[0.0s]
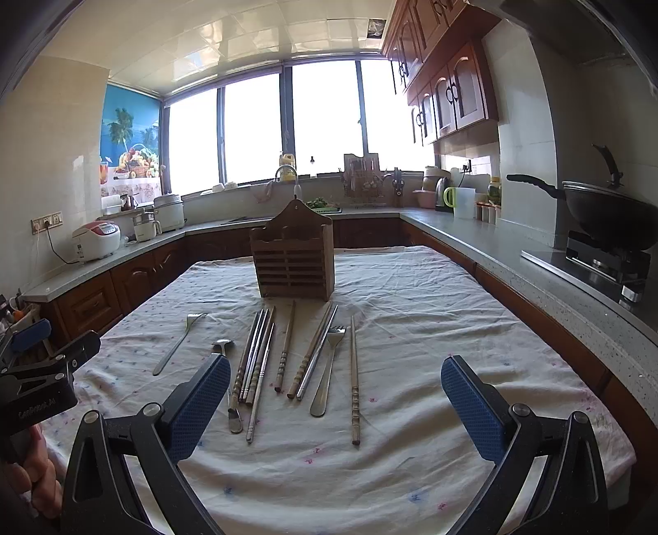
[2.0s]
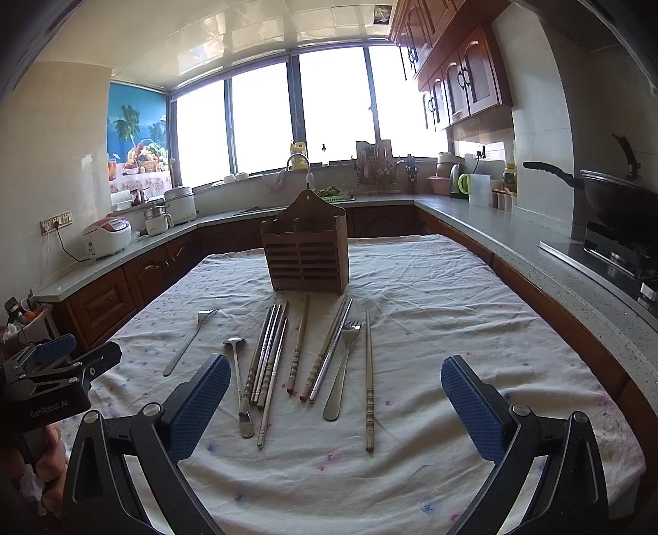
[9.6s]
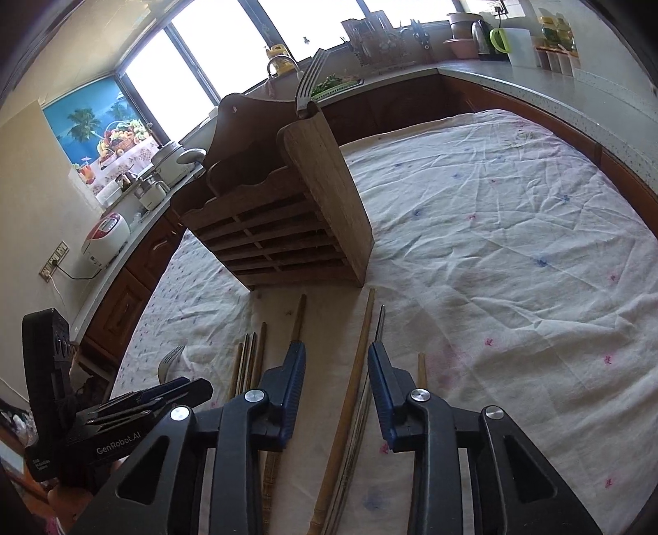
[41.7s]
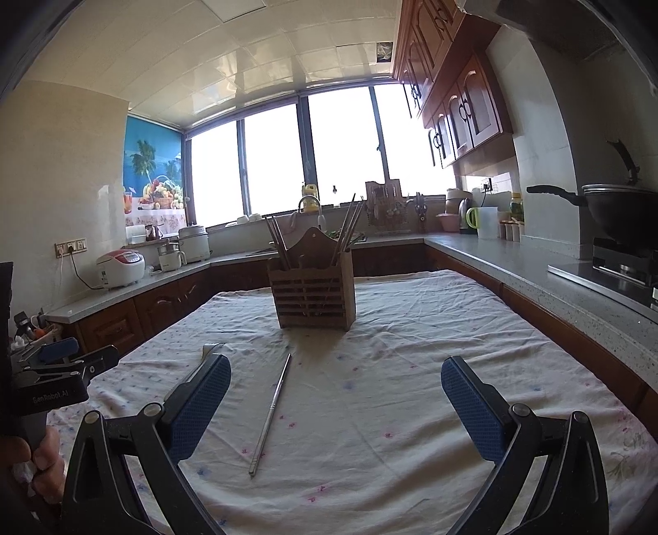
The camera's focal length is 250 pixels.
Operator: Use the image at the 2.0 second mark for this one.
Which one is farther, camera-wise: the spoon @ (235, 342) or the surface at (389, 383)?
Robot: The spoon @ (235, 342).
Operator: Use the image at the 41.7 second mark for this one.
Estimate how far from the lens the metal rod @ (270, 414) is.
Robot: 24.3 centimetres.
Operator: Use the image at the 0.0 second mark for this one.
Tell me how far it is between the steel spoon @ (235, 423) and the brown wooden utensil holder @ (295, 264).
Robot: 30.6 centimetres.
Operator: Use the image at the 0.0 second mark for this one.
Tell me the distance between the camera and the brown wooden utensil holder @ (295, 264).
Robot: 45.8 centimetres.
